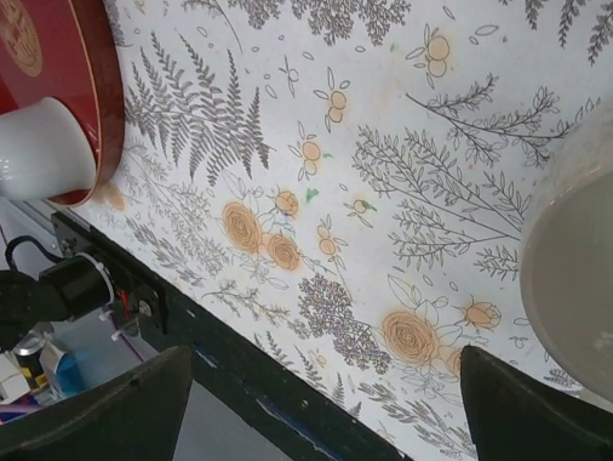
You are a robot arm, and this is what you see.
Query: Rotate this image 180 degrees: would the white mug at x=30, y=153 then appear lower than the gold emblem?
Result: no
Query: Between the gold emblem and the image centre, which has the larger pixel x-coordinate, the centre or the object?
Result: the centre
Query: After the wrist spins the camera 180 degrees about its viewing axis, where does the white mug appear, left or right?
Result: right
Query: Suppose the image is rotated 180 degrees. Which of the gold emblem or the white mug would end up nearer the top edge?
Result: the white mug
